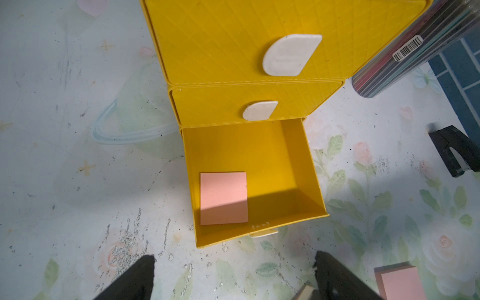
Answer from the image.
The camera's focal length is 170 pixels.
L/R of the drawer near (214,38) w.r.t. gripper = left
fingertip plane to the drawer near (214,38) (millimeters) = 65
